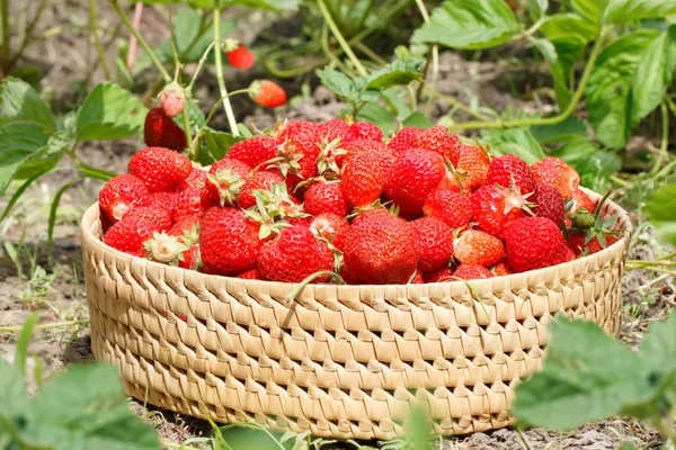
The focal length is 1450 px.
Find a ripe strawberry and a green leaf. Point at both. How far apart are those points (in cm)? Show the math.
Ripe strawberry: pixel (294, 255), depth ≈ 63.6 cm
Green leaf: pixel (581, 379), depth ≈ 48.2 cm
Difference in the image plane ≈ 10.7 cm
Depth difference = 63.6 − 48.2 = 15.4 cm
Total distance = √(difference in the image plane² + depth difference²) = √(10.7² + 15.4²) = 18.8 cm
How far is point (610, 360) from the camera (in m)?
0.48
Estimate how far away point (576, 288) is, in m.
0.66
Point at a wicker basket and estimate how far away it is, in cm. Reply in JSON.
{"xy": [335, 341], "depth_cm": 62.8}
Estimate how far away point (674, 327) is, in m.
0.49
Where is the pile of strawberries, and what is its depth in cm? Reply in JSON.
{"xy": [352, 208], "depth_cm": 68.9}
